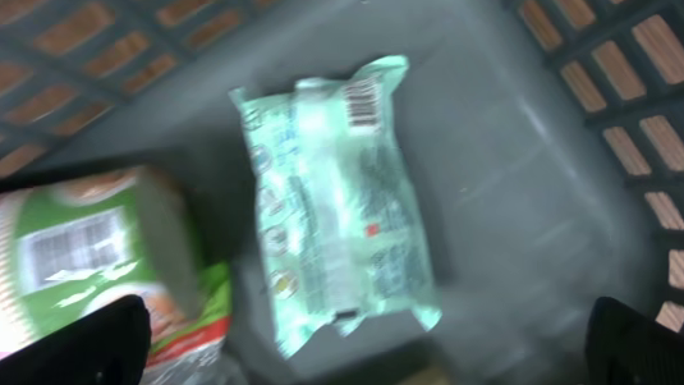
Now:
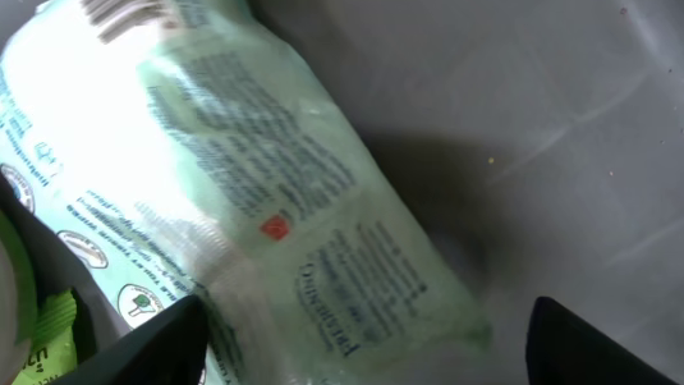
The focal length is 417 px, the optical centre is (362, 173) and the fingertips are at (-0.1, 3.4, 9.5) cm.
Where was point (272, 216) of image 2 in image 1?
[373, 224]
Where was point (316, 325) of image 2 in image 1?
[374, 280]
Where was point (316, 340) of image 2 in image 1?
[372, 287]
